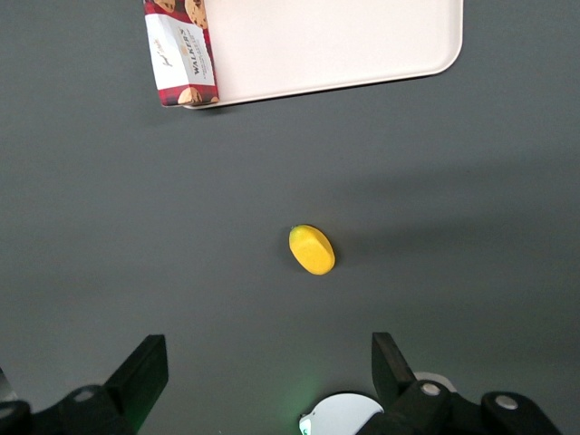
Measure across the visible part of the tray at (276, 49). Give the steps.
Actual span ~ 30.1 cm
Opposite edges: (213, 53), (459, 53)
Span in the image = 459 - 213 = 246 px
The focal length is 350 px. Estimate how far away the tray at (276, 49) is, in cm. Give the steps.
Depth = focal length * actual span / span in the image = 350 * 30.1 / 246 = 42.8 cm
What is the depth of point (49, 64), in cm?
46.2
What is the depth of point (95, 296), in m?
0.594
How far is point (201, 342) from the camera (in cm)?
61.3
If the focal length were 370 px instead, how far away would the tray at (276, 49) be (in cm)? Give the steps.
Depth = focal length * actual span / span in the image = 370 * 30.1 / 246 = 45.3 cm
